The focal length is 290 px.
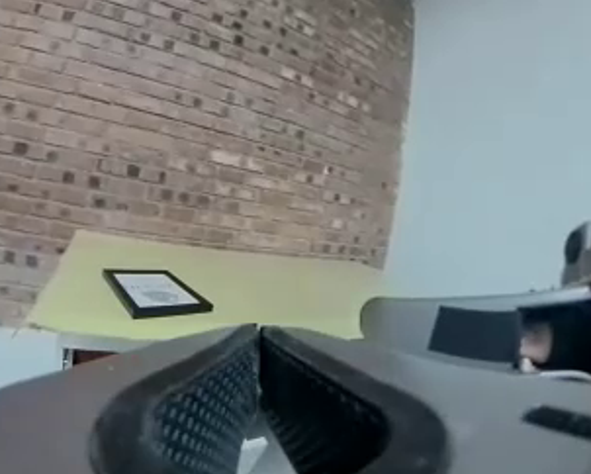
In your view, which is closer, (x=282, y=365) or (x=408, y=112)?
(x=282, y=365)

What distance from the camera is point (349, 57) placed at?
4.174 ft

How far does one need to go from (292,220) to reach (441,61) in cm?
121.3

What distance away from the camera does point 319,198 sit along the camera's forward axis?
1.320 meters

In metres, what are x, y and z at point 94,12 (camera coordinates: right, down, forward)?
(-0.659, -0.730, 0.668)

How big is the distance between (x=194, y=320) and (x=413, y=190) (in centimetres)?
136.8

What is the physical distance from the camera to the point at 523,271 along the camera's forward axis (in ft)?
3.613

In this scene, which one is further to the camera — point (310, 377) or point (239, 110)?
point (239, 110)

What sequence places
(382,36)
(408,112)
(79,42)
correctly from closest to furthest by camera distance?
(79,42) → (382,36) → (408,112)

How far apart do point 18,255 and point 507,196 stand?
186.1 centimetres

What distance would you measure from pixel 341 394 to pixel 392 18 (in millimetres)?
1920

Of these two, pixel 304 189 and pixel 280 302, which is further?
pixel 304 189

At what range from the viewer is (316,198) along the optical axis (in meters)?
1.306

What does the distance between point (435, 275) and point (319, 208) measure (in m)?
0.655

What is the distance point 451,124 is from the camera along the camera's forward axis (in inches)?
53.98

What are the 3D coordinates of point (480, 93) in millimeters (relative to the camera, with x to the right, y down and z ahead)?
(928, -659, 1245)

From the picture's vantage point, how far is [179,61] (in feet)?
2.851

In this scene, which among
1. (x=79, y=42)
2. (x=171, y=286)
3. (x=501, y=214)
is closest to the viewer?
(x=171, y=286)

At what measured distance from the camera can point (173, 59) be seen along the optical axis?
2.810 ft

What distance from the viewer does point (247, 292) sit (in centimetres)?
70.1

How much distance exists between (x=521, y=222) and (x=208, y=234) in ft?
4.146

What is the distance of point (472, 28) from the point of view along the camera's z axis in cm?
123.6

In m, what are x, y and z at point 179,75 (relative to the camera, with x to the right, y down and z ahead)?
(-0.401, -0.559, 0.880)
